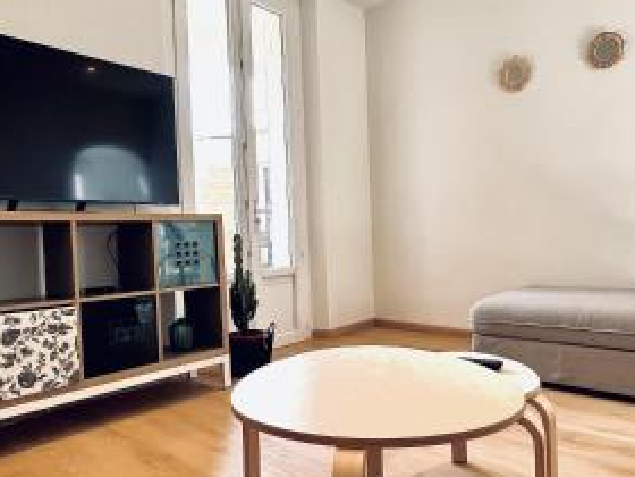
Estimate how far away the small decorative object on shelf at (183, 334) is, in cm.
250.6
